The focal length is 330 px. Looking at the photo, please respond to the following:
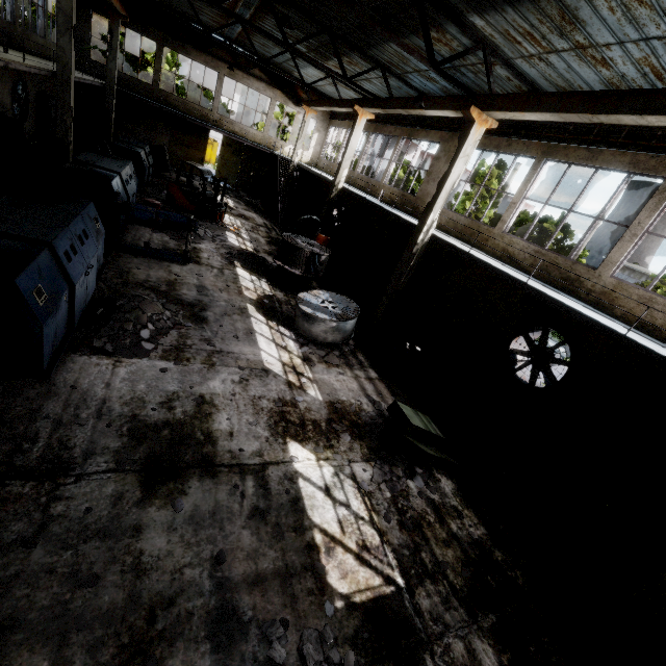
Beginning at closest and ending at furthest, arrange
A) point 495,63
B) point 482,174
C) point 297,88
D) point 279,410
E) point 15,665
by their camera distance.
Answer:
point 15,665
point 279,410
point 495,63
point 297,88
point 482,174

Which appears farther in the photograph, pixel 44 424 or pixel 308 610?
pixel 44 424

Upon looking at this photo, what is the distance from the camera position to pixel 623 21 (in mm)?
7070

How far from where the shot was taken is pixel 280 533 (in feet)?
16.2

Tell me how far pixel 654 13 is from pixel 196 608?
12627 millimetres

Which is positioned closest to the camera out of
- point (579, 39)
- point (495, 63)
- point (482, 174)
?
point (579, 39)

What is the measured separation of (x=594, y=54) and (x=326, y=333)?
10008mm

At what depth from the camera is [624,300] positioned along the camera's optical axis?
8.89 metres

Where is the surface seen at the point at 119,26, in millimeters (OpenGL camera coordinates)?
(-12543, 17975, -19531)

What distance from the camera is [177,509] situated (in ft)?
15.3

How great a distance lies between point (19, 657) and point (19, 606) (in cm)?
45

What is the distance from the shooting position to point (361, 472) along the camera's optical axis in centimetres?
651

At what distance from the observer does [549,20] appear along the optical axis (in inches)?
315

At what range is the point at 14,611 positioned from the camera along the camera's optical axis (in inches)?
130

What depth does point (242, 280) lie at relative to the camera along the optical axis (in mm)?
12547

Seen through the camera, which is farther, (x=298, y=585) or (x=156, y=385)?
(x=156, y=385)

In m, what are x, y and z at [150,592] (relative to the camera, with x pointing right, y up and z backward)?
(-2.09, -2.97, -3.81)

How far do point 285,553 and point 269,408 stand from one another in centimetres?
292

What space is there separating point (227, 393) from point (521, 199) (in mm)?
11967

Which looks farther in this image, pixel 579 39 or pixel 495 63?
pixel 495 63

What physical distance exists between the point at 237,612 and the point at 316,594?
3.40ft

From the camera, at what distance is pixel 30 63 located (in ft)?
36.5

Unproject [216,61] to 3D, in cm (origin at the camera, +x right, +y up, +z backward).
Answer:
(-850, 1986, -2439)
